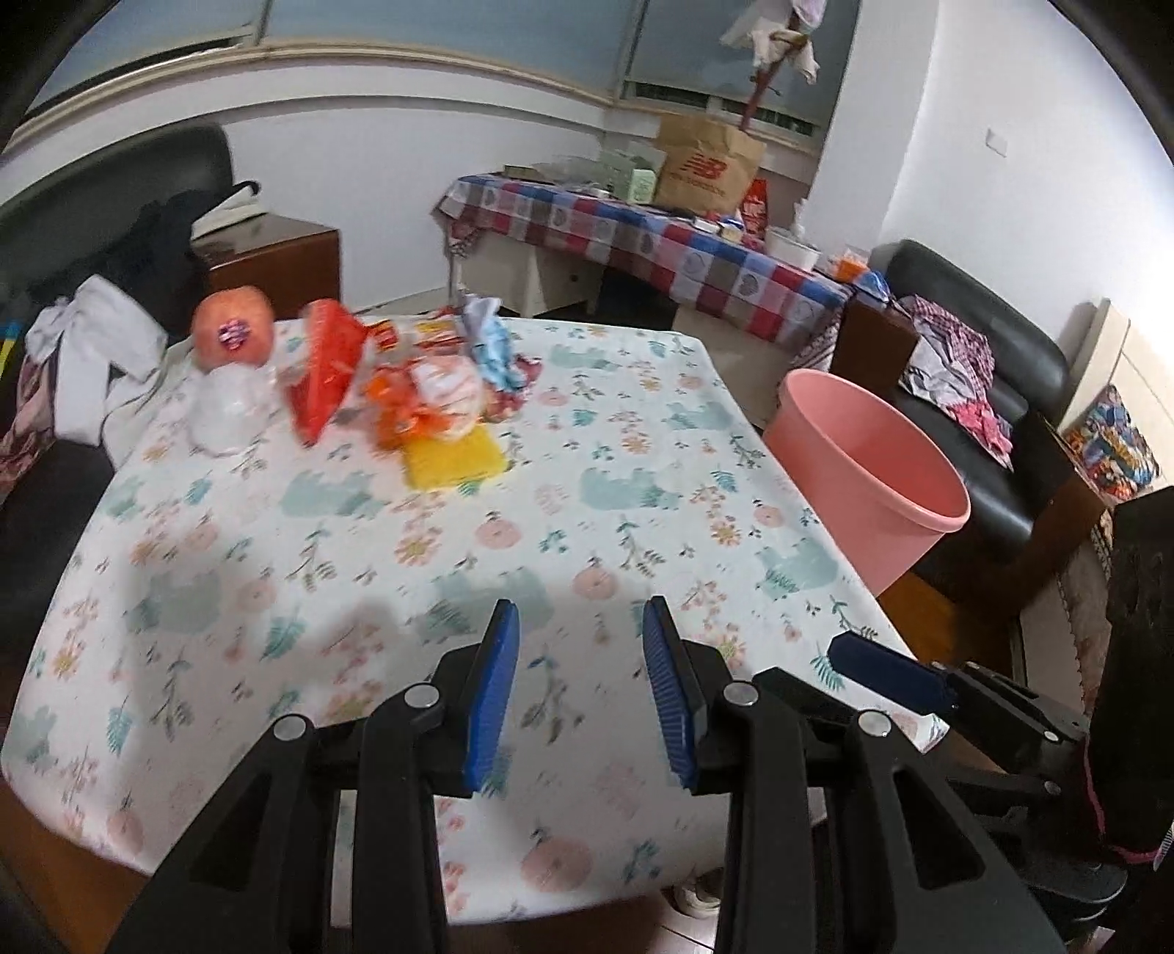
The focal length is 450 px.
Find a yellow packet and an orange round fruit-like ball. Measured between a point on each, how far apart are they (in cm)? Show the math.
Yellow packet: pixel (456, 459), depth ≈ 25.7 cm
Orange round fruit-like ball: pixel (233, 327), depth ≈ 25.2 cm
Gap across the image ≈ 22.3 cm
Depth gap = 25.7 - 25.2 = 0.5 cm
Distance = √(gap across the image² + depth gap²) = √(22.3² + 0.5²) = 22.3 cm
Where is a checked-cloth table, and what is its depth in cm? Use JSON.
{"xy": [661, 228], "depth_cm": 99.4}
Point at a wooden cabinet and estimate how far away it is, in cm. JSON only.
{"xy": [279, 250], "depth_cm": 37.8}
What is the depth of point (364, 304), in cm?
128.1
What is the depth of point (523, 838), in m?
0.123
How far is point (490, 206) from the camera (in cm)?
121.5
